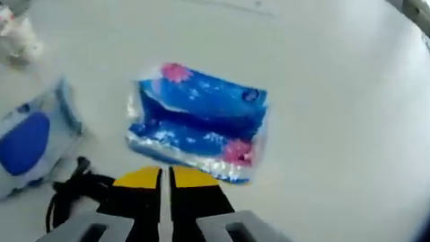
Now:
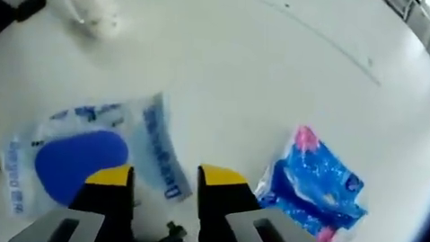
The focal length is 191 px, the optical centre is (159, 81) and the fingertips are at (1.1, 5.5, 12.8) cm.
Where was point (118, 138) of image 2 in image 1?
[42, 113]
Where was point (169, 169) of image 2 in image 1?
[71, 120]
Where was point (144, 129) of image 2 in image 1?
[56, 101]
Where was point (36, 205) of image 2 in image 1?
[1, 187]
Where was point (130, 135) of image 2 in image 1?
[49, 108]
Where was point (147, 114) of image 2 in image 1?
[57, 91]
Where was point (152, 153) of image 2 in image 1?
[61, 114]
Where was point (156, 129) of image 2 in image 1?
[62, 97]
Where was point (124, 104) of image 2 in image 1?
[43, 92]
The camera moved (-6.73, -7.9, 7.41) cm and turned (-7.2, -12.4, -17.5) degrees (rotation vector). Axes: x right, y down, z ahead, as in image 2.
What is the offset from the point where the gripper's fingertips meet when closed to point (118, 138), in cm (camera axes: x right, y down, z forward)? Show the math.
Same point in image 1: (42, 113)
Lens distortion: noticeable, but triangulation still works here
Without the rotation = (42, 113) rotated by (7.2, 12.4, 17.5) degrees = (92, 60)
Disparity in y = 60 − 138 = -78 px
Pixels from centre = 60 − 81 = -21 px
Depth = (focal length × move down − pixels from centre × move ahead) ÷ disparity = (191 × (-7.9) − (-21) × 7.41) ÷ (-78) = (-1508.9 − (-155.61)) ÷ (-78) = -1353.29 ÷ (-78) = 17.3 cm
Right of the camera ≈ -3.9 cm
Down from the camera ≈ 5.4 cm
From the fingertips = (right, down, depth) − fingertips = (-3.9, 5.4, 17.3) − (1.1, 5.5, 12.8) = (-5.0, -0.1, 4.5) cm
Between the fingers? no
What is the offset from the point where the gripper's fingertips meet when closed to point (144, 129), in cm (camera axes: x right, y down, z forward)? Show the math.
Same point in image 1: (56, 101)
Lens distortion: noticeable, but triangulation still works here
Without the rotation = (56, 101) rotated by (7.2, 12.4, 17.5) degrees = (106, 53)
Disparity in y = 53 − 129 = -76 px
Pixels from centre = 53 − 81 = -28 px
Depth = (focal length × move down − pixels from centre × move ahead) ÷ disparity = (191 × (-7.9) − (-28) × 7.41) ÷ (-76) = (-1508.9 − (-207.48)) ÷ (-76) = -1301.42 ÷ (-76) = 17.1 cm
Right of the camera = (x − centre x) × depth ÷ focal length = (144 − 159) × 17.1 ÷ 191 = -1.3 cm
Down from the camera = (y − centre y) × depth ÷ focal length = (129 − 81) × 17.1 ÷ 191 = 4.3 cm
From the fingertips = (right, down, depth) − fingertips = (-1.3, 4.3, 17.1) − (1.1, 5.5, 12.8) = (-2.4, -1.2, 4.3) cm
Between the fingers? no
